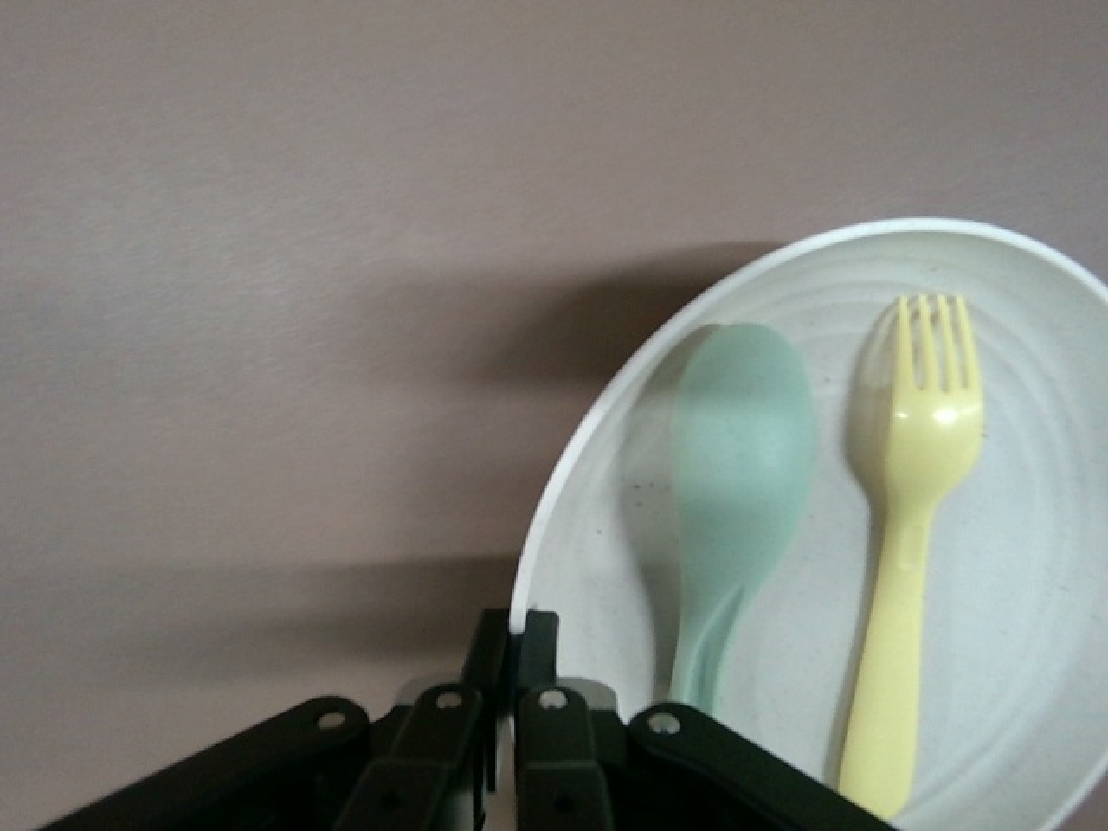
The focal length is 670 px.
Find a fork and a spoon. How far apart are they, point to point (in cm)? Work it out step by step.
Fork: pixel (937, 423), depth ≈ 16.8 cm
Spoon: pixel (745, 414), depth ≈ 15.3 cm
Gap across the image ≈ 5.3 cm
Depth gap = 16.8 − 15.3 = 1.5 cm
Distance = √(gap across the image² + depth gap²) = √(5.3² + 1.5²) = 5.5 cm
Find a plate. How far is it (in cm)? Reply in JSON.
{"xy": [1013, 719], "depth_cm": 18.8}
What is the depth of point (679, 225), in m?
0.180
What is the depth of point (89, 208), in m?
0.164
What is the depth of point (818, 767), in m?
0.191
